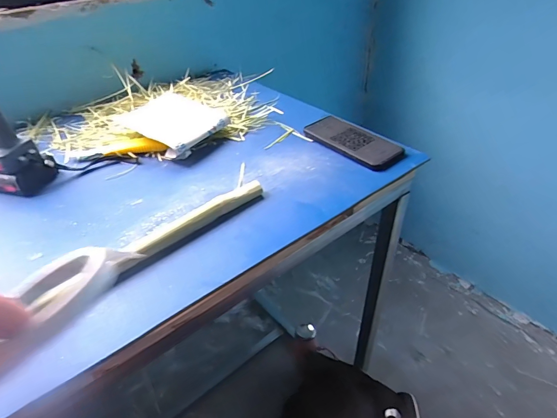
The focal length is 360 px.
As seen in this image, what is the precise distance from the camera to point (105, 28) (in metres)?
0.739

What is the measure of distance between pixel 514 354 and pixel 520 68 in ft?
3.870

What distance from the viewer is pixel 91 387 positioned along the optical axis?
110.5 cm

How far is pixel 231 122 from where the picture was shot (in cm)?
68.5

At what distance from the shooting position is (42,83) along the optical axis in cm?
71.4

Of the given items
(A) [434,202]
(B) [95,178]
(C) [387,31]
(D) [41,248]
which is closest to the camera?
(D) [41,248]

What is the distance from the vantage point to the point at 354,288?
5.018 feet

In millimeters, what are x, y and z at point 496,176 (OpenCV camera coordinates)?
(611, -91, 1019)

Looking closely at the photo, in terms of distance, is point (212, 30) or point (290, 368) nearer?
point (212, 30)

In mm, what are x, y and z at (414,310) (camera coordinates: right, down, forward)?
(542, 406, 1448)

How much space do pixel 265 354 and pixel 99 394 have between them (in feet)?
1.708

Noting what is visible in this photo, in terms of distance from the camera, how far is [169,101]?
2.355 ft

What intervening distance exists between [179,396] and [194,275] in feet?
3.069

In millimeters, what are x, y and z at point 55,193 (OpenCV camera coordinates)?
(-335, -24, 547)

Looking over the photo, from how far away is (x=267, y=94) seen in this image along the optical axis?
2.621 ft

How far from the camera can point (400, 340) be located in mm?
1315

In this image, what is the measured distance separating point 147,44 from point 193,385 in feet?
3.291

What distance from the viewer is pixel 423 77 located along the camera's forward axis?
107.1 centimetres

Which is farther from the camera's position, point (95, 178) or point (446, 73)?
point (446, 73)

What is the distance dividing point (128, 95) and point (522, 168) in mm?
915

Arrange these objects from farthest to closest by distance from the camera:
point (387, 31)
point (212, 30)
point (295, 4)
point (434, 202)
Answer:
point (434, 202)
point (387, 31)
point (295, 4)
point (212, 30)

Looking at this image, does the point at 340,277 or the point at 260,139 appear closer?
the point at 260,139

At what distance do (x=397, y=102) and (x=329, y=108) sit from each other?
291 mm
